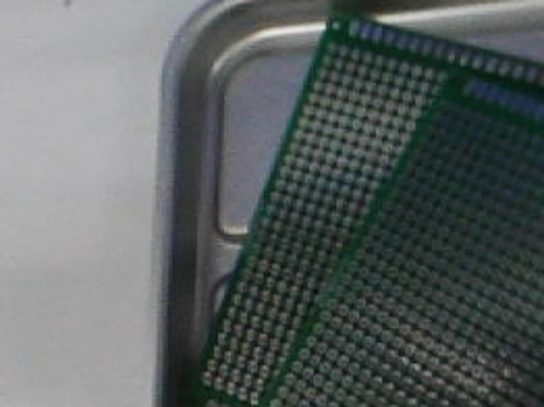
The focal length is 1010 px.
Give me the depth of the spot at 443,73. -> 17.5 centimeters.
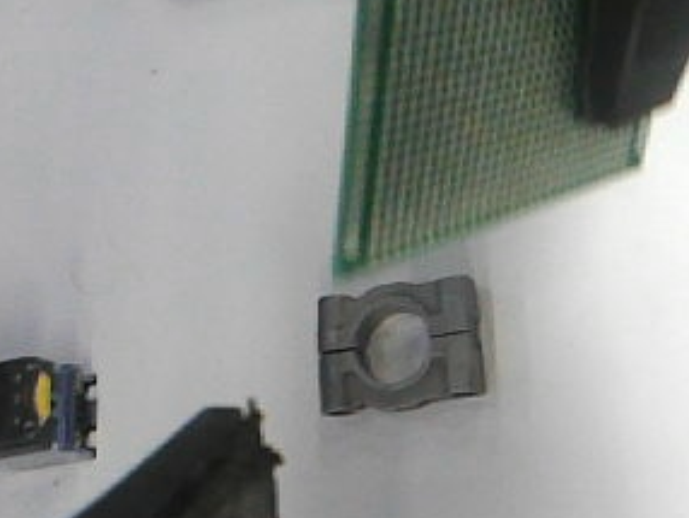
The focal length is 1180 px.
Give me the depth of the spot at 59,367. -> 39.4 centimeters.
